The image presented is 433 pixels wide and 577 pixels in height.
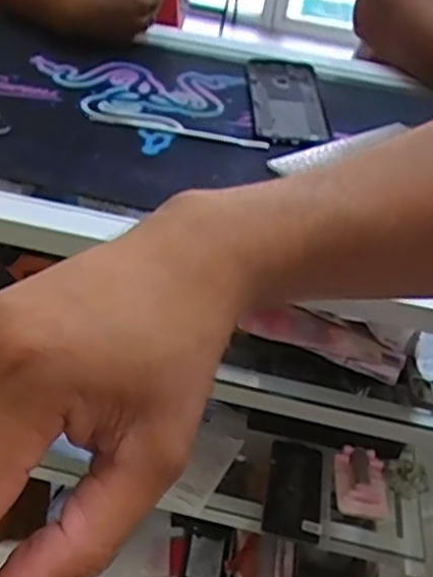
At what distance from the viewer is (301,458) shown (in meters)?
0.941

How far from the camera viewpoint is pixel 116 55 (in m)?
0.706

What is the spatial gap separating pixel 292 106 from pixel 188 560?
0.729 m

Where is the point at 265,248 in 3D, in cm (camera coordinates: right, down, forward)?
(1.7, -1.4, 23.3)

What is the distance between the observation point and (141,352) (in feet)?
0.613

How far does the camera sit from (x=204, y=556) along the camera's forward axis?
1.053m

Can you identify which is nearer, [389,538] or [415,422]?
[415,422]

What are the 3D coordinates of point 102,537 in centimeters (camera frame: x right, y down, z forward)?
(-3.3, 7.1, 18.6)

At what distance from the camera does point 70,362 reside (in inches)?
6.85

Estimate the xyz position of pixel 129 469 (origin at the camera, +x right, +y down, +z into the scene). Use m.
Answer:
(-0.025, 0.053, 0.190)

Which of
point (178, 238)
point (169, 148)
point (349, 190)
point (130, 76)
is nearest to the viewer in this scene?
point (178, 238)

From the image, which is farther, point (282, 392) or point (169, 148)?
point (282, 392)

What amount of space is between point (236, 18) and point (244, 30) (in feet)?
0.238

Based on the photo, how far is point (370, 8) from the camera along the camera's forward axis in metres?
0.747

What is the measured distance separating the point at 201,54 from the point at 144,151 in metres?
0.204

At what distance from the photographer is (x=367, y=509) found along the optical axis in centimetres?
86.4

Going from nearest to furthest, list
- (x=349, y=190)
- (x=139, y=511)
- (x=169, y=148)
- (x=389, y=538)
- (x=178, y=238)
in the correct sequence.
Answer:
(x=139, y=511) → (x=178, y=238) → (x=349, y=190) → (x=169, y=148) → (x=389, y=538)

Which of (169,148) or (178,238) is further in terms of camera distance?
(169,148)

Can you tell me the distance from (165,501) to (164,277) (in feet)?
2.291

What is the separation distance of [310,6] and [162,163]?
7.438 ft

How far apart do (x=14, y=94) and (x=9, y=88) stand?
0.046 feet

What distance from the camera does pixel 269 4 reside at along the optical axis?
2465mm

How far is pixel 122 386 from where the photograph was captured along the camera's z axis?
7.20 inches
